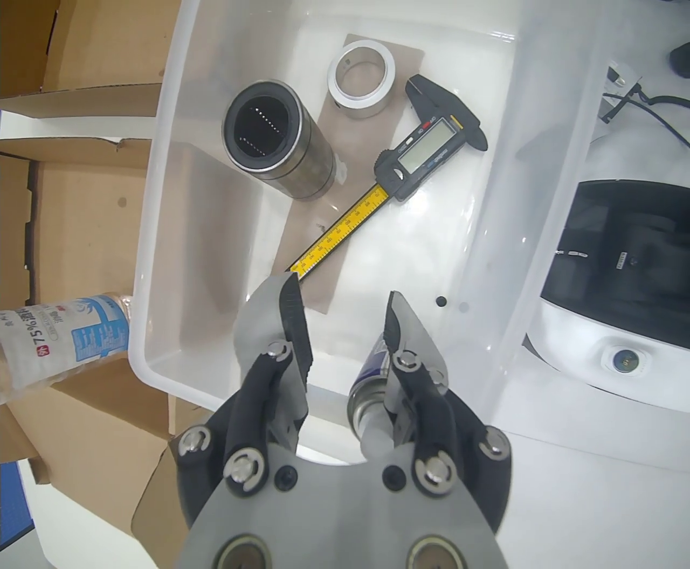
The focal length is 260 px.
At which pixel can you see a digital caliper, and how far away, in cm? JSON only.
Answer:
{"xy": [425, 144], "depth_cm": 17.5}

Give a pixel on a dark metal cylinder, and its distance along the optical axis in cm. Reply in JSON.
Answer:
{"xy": [276, 140], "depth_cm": 14.7}

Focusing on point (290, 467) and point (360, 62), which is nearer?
point (290, 467)

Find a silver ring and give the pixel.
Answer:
(361, 81)

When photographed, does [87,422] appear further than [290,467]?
Yes

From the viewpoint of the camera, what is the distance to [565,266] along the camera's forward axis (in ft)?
1.916

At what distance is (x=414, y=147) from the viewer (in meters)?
0.176

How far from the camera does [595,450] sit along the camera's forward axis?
0.838 metres

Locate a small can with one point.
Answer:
(370,377)

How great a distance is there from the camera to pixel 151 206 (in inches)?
5.15

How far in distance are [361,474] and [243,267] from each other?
202 millimetres

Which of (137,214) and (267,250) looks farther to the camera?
(137,214)

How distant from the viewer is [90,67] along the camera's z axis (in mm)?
239

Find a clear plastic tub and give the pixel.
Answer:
(161,162)

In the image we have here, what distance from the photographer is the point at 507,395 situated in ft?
2.875

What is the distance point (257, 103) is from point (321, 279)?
0.417 feet

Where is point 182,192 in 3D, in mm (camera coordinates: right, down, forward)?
(-91, -60, 144)

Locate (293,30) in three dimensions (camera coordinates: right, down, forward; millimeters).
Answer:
(-39, -217, 198)

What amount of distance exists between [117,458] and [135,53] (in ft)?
1.317

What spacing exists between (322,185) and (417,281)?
10.3cm

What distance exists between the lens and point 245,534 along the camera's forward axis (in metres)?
0.049

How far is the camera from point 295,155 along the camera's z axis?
13.7 centimetres
